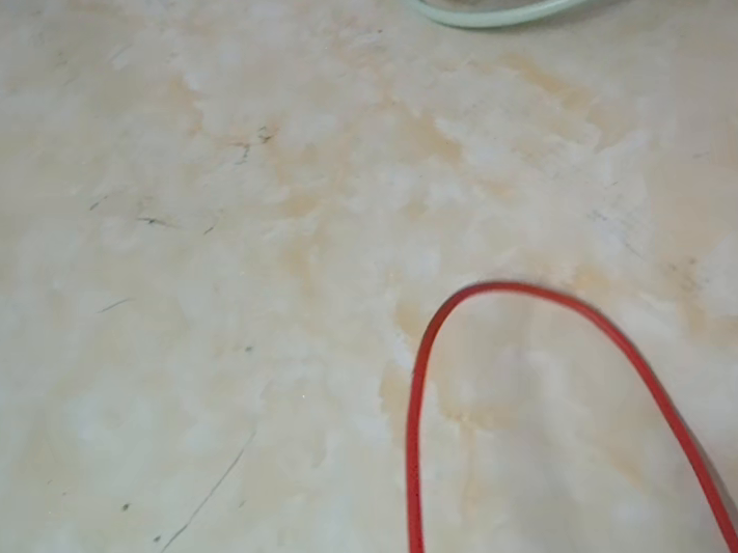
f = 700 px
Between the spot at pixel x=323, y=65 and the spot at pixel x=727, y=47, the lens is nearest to the spot at pixel x=727, y=47.
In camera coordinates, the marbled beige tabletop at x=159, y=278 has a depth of 0.301 metres.
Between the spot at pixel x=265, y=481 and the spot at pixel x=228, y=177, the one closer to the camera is the spot at pixel x=265, y=481.
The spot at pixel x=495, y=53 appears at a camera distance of 0.304 metres.
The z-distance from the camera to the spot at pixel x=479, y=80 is 0.298 metres.
